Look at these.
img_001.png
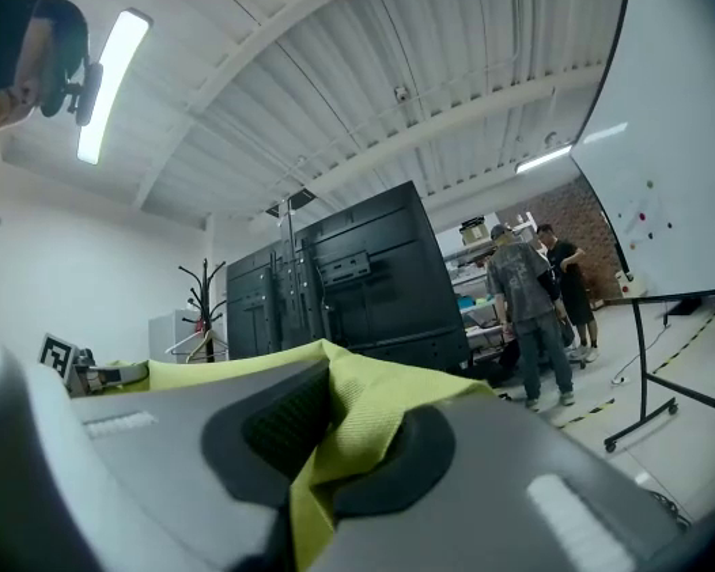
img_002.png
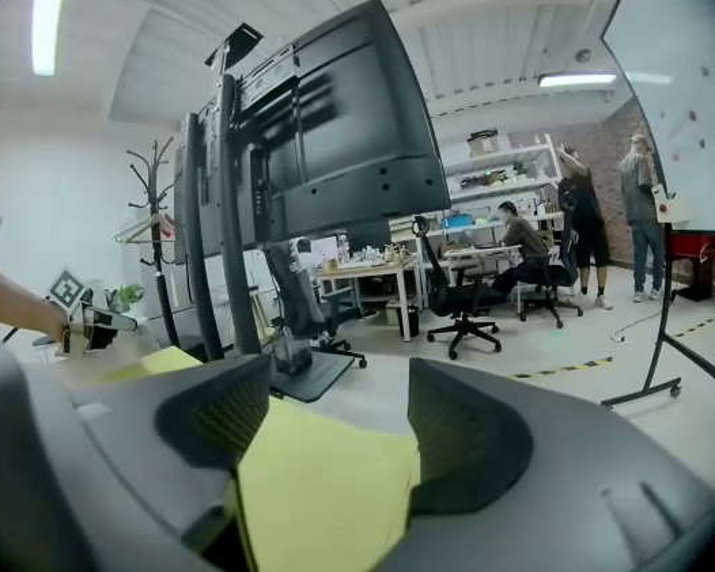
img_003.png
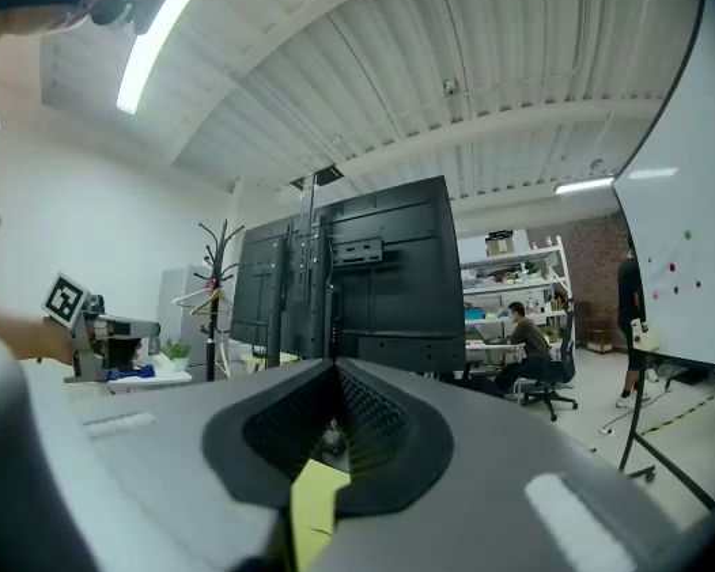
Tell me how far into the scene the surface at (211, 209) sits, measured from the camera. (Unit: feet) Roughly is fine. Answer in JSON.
{"answer_ft": 7}
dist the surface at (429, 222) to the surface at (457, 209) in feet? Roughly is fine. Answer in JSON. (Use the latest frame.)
{"answer_ft": 10}
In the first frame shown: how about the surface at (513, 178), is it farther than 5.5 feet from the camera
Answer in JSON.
{"answer": true}
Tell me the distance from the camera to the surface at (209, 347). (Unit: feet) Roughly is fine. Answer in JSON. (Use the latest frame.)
{"answer_ft": 3}
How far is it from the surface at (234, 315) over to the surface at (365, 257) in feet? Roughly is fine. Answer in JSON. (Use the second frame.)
{"answer_ft": 7}
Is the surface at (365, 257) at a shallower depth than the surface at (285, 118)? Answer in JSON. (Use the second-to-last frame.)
{"answer": false}
